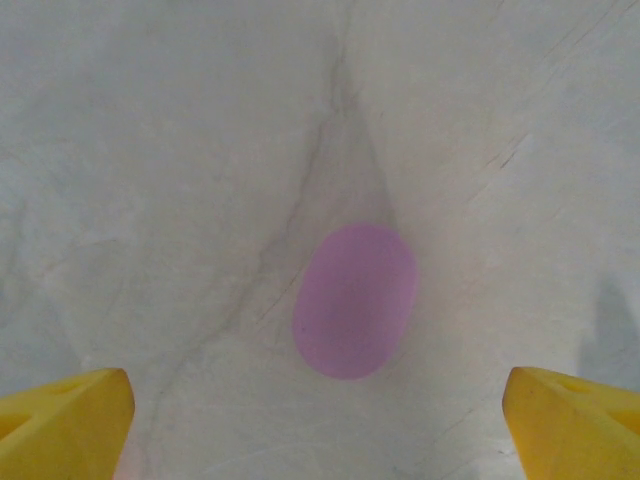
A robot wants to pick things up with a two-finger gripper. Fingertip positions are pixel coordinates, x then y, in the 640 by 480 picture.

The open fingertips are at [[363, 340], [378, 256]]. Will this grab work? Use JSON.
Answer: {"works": false, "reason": "too_narrow"}

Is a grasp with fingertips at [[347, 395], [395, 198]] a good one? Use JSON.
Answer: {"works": true}

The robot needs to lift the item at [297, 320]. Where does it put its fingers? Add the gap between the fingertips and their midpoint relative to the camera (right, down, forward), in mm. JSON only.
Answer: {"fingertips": [[285, 269], [432, 321]], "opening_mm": 63, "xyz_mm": [17, 22, 161]}

